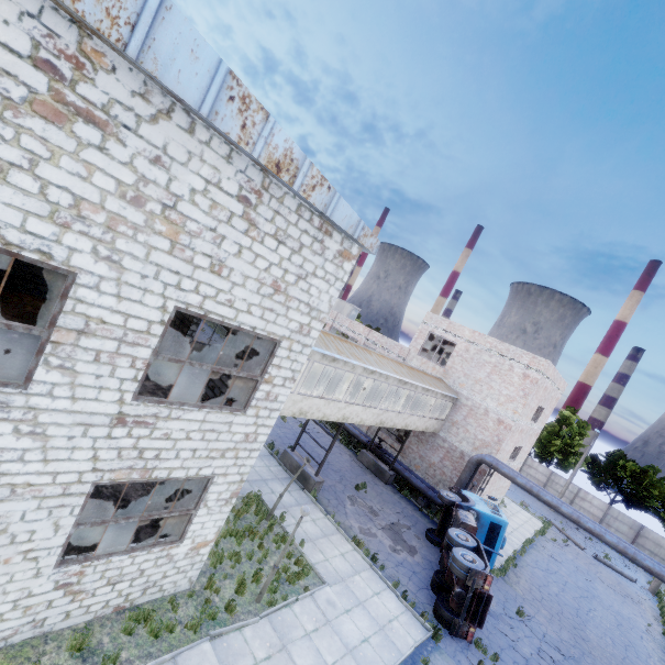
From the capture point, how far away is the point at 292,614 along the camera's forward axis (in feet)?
36.1

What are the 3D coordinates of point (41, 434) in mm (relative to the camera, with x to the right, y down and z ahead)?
(-5073, 1781, 6053)

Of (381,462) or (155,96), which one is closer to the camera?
(155,96)

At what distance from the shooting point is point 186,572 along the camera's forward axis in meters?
9.83

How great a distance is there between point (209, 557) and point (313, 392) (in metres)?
9.04

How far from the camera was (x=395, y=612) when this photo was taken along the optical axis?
13219 mm

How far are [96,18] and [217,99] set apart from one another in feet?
5.46

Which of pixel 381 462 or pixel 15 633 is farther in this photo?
pixel 381 462

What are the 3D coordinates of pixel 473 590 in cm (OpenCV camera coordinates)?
(526, 967, 1307)

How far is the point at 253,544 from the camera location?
13.0 meters

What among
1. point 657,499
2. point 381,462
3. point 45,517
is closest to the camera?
point 45,517

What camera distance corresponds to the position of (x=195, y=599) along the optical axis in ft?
32.6

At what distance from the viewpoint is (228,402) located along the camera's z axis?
34.7ft

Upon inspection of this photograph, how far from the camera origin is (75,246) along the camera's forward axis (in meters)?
5.39

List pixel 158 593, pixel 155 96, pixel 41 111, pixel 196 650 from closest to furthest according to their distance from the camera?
pixel 41 111 < pixel 155 96 < pixel 196 650 < pixel 158 593

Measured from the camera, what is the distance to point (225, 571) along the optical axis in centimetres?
1136

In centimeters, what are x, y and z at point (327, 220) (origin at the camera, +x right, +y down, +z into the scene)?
(-14, -266, 838)

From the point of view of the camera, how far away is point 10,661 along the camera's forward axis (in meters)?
6.92

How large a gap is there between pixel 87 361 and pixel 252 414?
4.13m

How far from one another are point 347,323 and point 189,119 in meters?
28.7

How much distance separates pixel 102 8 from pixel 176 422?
6940 mm

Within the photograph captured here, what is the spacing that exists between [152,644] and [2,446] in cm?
635

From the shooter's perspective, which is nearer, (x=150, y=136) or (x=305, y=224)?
(x=150, y=136)
